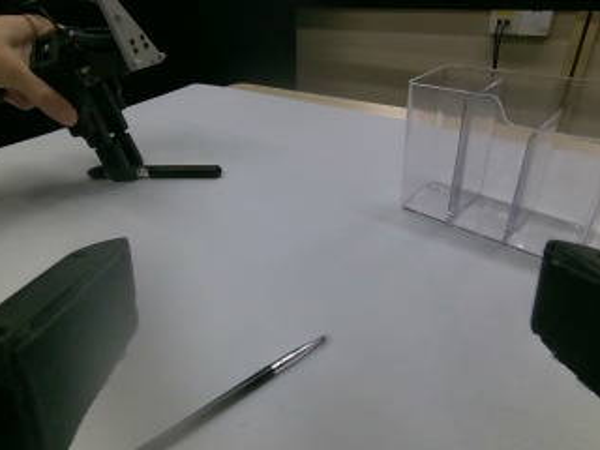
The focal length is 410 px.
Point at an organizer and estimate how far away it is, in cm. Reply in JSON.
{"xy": [516, 143], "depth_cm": 24.2}
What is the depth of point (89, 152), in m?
0.473
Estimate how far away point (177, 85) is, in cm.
106.6
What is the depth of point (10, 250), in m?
0.318
